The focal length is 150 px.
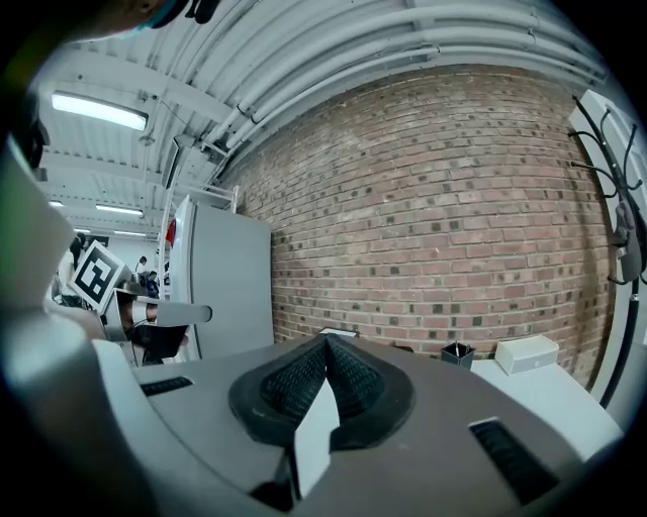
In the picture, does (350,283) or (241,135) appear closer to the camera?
(350,283)

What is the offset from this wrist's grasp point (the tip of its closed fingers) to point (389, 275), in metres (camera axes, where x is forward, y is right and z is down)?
(0.563, 0.297, 0.020)

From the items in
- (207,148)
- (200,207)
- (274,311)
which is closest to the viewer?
(200,207)

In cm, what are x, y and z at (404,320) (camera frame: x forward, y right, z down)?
(62.1, 35.4, 27.7)

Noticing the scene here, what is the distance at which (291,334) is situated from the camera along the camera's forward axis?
0.960 metres

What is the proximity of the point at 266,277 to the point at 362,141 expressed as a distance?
3.355 ft

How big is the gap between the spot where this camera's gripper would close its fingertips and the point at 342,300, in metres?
0.704

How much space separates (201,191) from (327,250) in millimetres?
1267

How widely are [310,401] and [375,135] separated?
42.13 inches

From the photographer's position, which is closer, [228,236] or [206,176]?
[228,236]

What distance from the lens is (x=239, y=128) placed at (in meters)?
1.177

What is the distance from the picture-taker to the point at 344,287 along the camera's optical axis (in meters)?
0.784

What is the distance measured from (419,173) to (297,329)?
3.669ft

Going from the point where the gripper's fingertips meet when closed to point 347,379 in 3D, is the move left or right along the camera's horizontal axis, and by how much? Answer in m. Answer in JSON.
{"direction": "right", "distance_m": 0.020}

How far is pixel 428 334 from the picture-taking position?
561 mm

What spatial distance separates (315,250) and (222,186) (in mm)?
1856

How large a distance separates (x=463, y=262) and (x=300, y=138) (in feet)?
4.386

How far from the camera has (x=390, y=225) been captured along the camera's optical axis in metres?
0.676

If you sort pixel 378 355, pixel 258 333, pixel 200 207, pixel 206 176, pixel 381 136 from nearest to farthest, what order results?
1. pixel 378 355
2. pixel 200 207
3. pixel 381 136
4. pixel 258 333
5. pixel 206 176

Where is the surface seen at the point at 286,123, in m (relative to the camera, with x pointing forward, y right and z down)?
(1.149, -0.378, -1.291)

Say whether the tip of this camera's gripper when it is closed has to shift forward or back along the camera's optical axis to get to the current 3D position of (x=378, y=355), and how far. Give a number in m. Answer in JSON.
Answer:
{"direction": "back", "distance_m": 0.031}

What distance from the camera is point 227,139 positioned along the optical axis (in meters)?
1.229

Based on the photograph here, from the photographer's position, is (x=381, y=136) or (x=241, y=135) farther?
(x=241, y=135)

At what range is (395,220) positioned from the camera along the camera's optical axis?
0.665 metres

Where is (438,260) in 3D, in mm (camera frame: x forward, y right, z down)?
(566, 474, 3)

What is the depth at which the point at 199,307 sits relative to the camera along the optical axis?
168mm

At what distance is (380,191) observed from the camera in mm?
703
